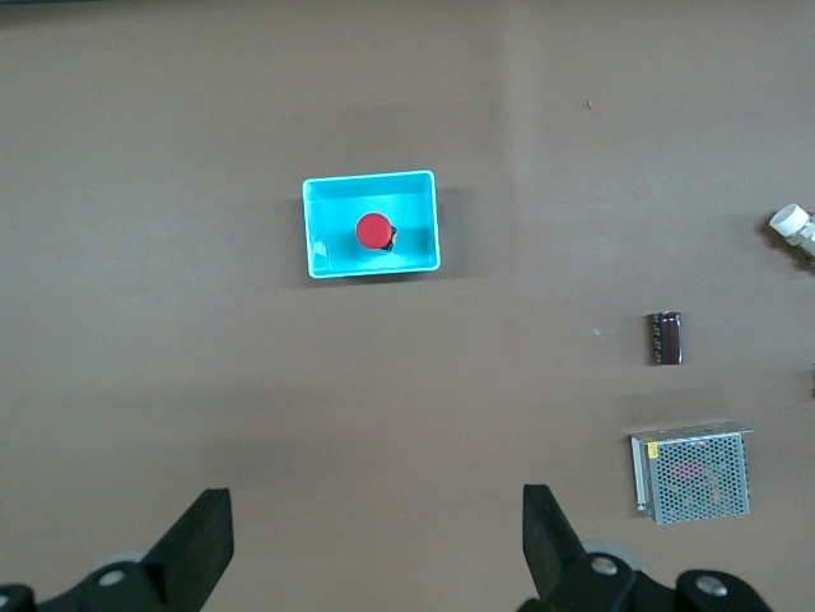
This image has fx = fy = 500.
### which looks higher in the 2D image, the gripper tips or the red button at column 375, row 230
the red button at column 375, row 230

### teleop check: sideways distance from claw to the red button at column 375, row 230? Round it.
3 centimetres to the left

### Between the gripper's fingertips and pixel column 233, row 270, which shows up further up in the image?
pixel column 233, row 270

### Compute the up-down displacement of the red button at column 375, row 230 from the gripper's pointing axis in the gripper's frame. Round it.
12 centimetres up

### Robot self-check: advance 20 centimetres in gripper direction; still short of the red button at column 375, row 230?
yes

